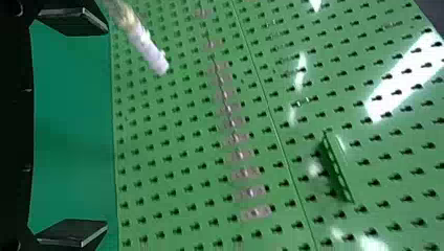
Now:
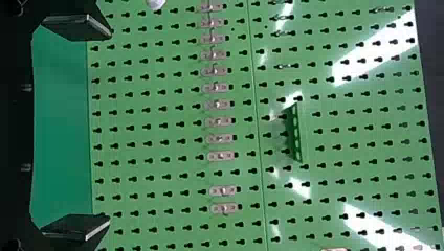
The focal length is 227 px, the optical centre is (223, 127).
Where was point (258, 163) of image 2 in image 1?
[302, 215]
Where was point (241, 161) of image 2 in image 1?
[280, 216]
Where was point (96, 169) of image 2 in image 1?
[124, 250]
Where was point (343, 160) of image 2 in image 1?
[411, 193]
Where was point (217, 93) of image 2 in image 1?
[238, 144]
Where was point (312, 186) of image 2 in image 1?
[381, 234]
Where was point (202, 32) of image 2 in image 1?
[214, 90]
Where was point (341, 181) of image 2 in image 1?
[420, 221]
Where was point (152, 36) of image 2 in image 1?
[168, 104]
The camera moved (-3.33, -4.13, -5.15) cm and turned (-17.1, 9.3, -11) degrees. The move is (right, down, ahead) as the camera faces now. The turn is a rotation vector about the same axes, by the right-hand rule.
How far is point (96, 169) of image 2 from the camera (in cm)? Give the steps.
Match in image 1: (124, 250)
Lens distortion: small
Corrected for the turn = (124, 250) rotated by (17.1, -9.3, 11) degrees = (73, 156)
Parallax in x = 73 − 96 = -23 px
Pixels from centre = 73 − 223 = -150 px
Depth = (focal length × move right − pixels from centre × move ahead) ÷ parallax = (227 × (-3.33) − (-150) × (-5.15)) ÷ (-23) = (-755.91 − 772.5) ÷ (-23) = -1528.41 ÷ (-23) = 66.5 cm
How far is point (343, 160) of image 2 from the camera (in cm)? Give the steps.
Match in image 1: (411, 193)
Lens distortion: small
Corrected for the turn = (411, 193) rotated by (17.1, -9.3, 11) degrees = (341, 147)
Parallax in y = 147 − 160 = -13 px
Pixels from centre = 147 − 127 = 20 px
Depth = (focal length × move down − pixels from centre × move ahead) ÷ parallax = (227 × (-4.13) − 20 × (-5.15)) ÷ (-13) = (-937.51 − (-103)) ÷ (-13) = -834.51 ÷ (-13) = 64.2 cm
